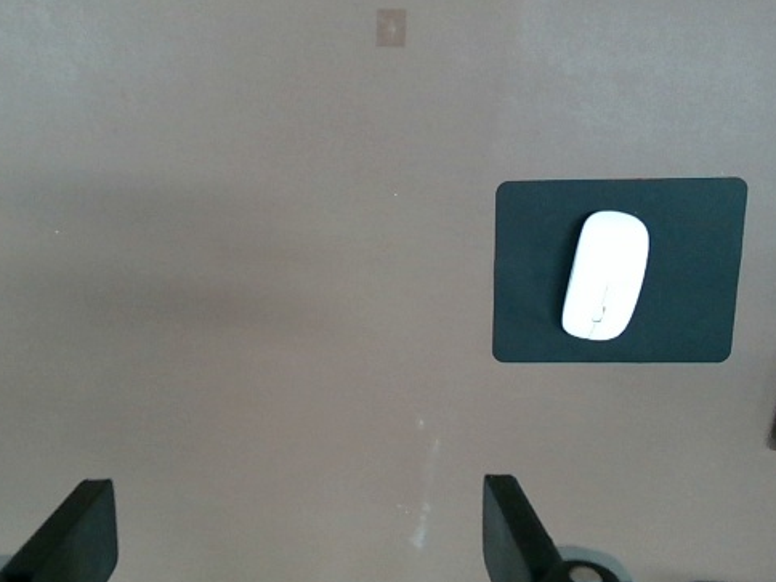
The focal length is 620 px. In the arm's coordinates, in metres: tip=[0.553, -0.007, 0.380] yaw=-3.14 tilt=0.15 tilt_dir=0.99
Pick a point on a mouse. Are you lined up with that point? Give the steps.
Mouse: at (613, 250)
Where the gripper would land: (367, 229)
Gap right in the picture ≈ 0.203 m
Gap up in the picture ≈ -0.014 m
Picture right, in the arm's axes = (cos(yaw), sin(yaw)) = (cos(-3.14), sin(-3.14)) = (-1.000, -0.002)
Picture up, in the arm's axes = (-sin(yaw), cos(yaw)) = (0.002, -1.000)
Move = gap right × picture right + gap up × picture up = 0.203 × (-1.000, -0.002) + (-0.014) × (0.002, -1.000) = (-0.203, 0.014) m
New position = tip + move = (0.553, -0.007) + (-0.203, 0.014) = (0.350, 0.007) m
Length of the move = √((-0.203)² + 0.014²) = 0.203 m
Lined up (within 0.02 m)? 0.203 ≥ 0.02, so no
